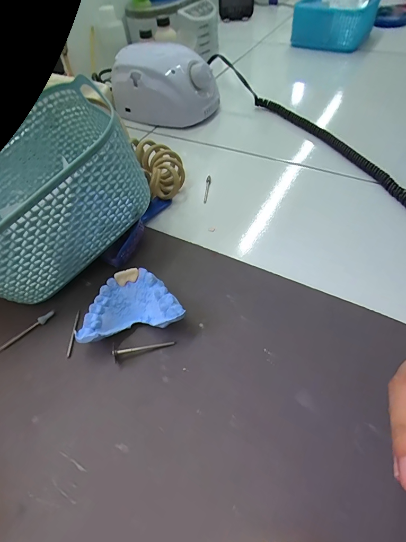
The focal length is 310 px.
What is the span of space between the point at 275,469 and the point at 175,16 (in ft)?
2.072

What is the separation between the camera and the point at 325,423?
188 millimetres

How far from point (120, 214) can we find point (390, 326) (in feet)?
0.722

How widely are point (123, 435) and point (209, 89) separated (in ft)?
1.401

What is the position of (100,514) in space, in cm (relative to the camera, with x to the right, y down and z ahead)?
(-5.6, 13.4, 16.9)

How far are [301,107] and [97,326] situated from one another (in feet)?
2.713

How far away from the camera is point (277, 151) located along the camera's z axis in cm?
49.2

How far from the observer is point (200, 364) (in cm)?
21.7

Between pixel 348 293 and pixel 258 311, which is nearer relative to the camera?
pixel 258 311

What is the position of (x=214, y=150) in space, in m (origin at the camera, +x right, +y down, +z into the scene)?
(0.016, -0.158, 0.402)

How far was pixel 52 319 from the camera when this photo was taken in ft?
0.815

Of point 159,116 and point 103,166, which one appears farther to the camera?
point 159,116

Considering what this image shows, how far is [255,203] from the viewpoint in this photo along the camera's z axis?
42.8 centimetres

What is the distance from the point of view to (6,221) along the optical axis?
7.45 inches

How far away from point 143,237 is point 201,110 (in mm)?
237

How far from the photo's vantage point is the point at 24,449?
0.191 m

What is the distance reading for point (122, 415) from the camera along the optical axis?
200mm

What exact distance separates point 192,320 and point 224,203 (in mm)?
255

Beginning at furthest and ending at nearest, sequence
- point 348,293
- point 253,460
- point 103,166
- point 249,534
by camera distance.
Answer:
point 348,293, point 103,166, point 253,460, point 249,534

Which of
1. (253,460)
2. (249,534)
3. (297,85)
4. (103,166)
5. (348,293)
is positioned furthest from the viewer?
(297,85)

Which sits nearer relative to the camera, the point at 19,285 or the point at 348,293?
the point at 19,285

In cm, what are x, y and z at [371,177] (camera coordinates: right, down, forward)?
(18.3, -10.1, 33.1)

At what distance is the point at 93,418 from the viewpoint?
0.200 m
